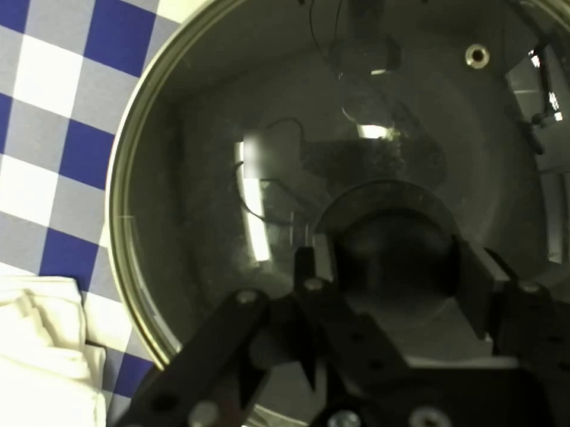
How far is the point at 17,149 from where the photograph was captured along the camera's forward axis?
325mm

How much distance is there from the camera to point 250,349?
0.344 feet

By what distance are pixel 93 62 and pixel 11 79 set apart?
2.35 inches

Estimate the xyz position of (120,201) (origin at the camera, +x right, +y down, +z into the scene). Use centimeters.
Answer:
(-7.5, -0.6, 20.5)

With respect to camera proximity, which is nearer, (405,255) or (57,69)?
(405,255)

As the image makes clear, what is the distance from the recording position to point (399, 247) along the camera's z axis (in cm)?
14.8

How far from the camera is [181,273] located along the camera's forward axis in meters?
0.216

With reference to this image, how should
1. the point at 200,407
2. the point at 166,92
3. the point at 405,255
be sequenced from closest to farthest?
the point at 200,407
the point at 405,255
the point at 166,92

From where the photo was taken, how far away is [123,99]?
307 millimetres

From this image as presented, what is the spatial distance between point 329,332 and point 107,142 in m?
0.269

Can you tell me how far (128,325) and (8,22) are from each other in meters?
0.232

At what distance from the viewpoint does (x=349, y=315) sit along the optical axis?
105 mm

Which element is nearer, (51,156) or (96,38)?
(96,38)

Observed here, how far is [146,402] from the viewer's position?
0.085 meters

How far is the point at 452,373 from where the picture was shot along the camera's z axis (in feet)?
0.303

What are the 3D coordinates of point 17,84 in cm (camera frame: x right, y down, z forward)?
(-18.3, -8.9, 31.1)

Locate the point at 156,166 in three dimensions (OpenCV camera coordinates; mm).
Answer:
(-60, -22, 207)

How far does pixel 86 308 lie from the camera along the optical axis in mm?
359

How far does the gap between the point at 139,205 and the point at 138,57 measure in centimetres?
13.7

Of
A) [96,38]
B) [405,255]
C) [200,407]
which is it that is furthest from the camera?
[96,38]

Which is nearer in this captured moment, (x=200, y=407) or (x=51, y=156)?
(x=200, y=407)

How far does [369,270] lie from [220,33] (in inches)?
4.71
